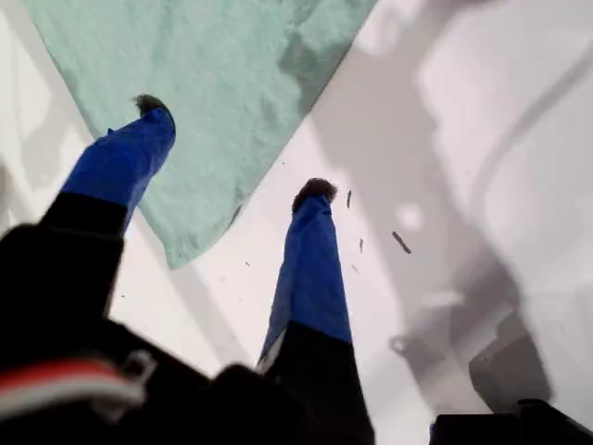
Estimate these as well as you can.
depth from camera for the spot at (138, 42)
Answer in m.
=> The z-distance from the camera to the spot at (138, 42) is 0.306 m.
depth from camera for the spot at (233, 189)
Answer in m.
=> The z-distance from the camera to the spot at (233, 189) is 0.316 m.
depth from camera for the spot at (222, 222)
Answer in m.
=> The z-distance from the camera to the spot at (222, 222) is 0.330 m.
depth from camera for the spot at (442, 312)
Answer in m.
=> The z-distance from the camera to the spot at (442, 312) is 0.279 m.
